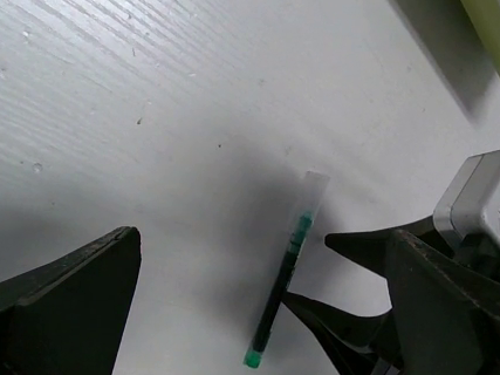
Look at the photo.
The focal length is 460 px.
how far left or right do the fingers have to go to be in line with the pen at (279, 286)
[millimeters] Right by 6 millimetres
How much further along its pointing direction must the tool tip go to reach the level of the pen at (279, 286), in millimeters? About 65 millimetres
